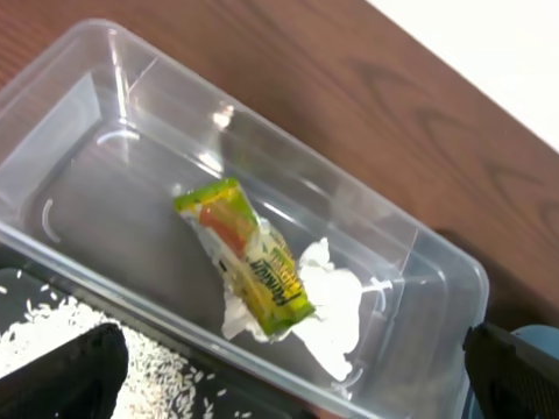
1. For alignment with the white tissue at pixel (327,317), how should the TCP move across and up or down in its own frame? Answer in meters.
0.026 m right / 0.136 m down
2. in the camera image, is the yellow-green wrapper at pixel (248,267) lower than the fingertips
no
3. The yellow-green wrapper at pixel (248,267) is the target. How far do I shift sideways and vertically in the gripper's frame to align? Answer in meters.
0.035 m left / 0.090 m down
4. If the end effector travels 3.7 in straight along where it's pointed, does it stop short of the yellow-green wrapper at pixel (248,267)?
yes
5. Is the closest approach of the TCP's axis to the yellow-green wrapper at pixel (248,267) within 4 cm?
no
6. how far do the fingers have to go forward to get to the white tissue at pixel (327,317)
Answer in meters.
0.162 m
